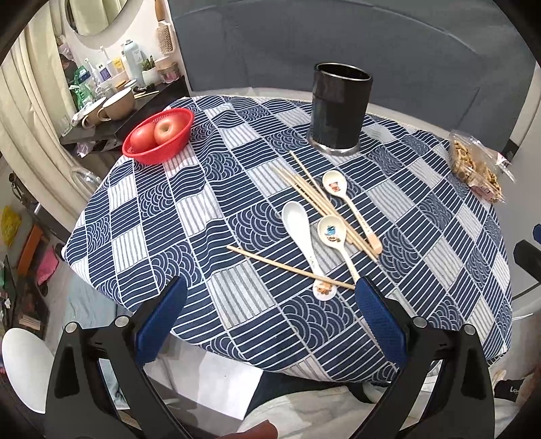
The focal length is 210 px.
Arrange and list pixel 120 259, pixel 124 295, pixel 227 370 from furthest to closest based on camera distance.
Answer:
pixel 227 370
pixel 120 259
pixel 124 295

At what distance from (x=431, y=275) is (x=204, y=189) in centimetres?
39.9

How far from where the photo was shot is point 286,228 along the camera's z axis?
0.284 meters

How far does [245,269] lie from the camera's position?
271 millimetres

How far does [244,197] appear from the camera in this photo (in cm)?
33.6

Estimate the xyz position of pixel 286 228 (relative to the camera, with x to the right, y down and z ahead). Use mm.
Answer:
(24, 11, 283)

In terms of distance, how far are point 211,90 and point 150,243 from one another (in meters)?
0.579

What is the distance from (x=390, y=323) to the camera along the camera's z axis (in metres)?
0.069

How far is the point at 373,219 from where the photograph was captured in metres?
0.302

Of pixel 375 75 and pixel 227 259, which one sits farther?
pixel 375 75

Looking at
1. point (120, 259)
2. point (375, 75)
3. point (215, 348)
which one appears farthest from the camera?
point (375, 75)

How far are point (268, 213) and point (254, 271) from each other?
0.093 m

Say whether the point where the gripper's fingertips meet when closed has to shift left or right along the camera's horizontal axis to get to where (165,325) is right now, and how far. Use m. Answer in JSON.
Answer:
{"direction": "left", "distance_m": 0.049}

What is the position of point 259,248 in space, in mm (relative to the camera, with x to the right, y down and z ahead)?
(-13, 40, 287)

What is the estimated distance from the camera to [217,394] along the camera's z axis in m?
0.675

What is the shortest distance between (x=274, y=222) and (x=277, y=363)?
0.644 feet

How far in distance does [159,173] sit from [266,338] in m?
0.363

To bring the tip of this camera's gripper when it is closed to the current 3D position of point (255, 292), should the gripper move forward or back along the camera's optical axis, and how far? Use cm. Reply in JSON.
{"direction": "forward", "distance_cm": 12.3}

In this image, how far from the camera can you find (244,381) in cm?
71.0

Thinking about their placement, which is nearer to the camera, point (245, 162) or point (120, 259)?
point (120, 259)

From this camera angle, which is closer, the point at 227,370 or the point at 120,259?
the point at 120,259

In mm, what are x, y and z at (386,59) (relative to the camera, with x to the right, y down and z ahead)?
(305, -418, 357)

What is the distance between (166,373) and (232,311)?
0.915m

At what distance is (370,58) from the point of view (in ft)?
1.227

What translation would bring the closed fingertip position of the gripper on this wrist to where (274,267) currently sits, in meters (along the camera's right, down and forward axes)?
(0.007, 0.029, 0.141)

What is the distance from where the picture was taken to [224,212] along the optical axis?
0.322 meters

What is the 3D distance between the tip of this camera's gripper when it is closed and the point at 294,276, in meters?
0.142
